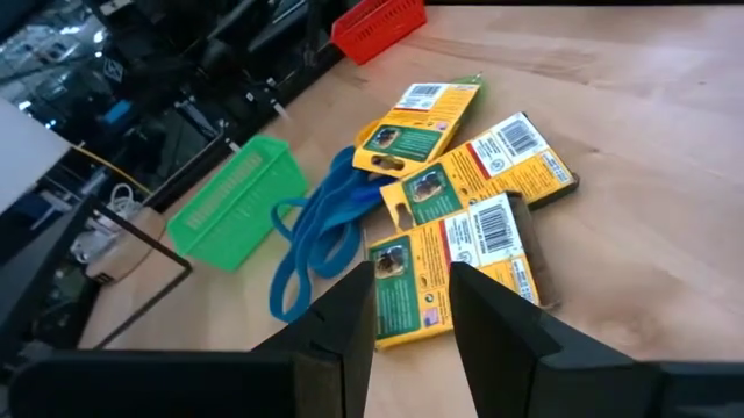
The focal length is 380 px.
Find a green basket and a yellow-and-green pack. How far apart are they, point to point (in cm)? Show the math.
Green basket: pixel (221, 225), depth ≈ 35.1 cm
Yellow-and-green pack: pixel (507, 160), depth ≈ 24.7 cm
Offset in the image plane ≈ 23.5 cm
Depth offset = 35.1 - 24.7 = 10.4 cm
Straight-line distance = √(offset in the image plane² + depth offset²) = √(23.5² + 10.4²) = 25.7 cm
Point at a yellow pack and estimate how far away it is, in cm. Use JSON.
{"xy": [409, 138], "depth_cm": 31.2}
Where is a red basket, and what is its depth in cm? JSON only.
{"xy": [380, 21], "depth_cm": 53.9}
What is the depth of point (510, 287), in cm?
18.8
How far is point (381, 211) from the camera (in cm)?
30.7
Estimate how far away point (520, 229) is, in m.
0.204
